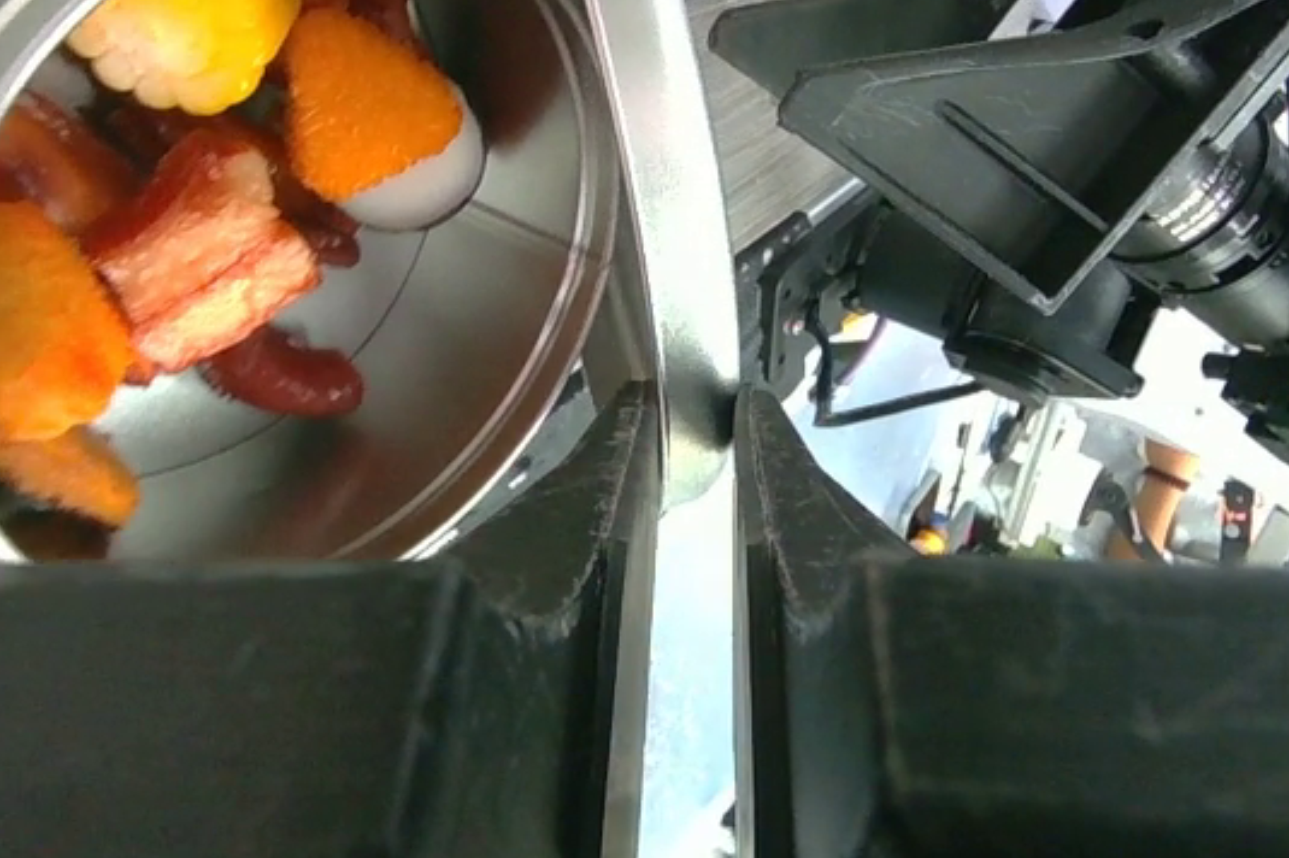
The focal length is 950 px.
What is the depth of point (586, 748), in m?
0.060
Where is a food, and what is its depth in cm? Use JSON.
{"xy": [386, 131], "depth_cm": 17.6}
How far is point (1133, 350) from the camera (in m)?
0.430
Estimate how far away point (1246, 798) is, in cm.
3.0
